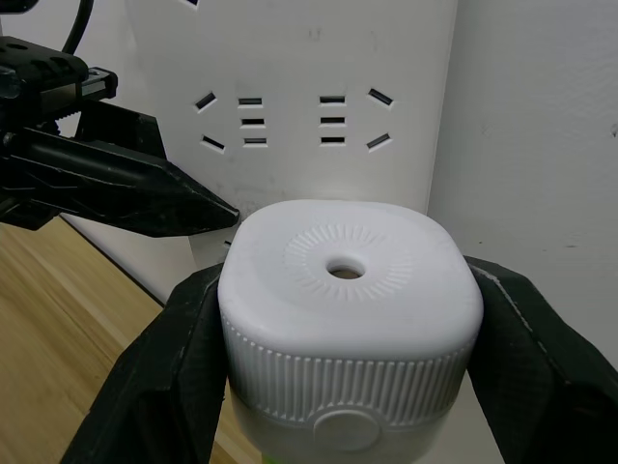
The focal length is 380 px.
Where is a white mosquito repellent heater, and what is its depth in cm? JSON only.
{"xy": [347, 289], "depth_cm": 7.6}
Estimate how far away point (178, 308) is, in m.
0.073
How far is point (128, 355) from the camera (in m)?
0.062
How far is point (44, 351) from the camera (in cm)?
36.6
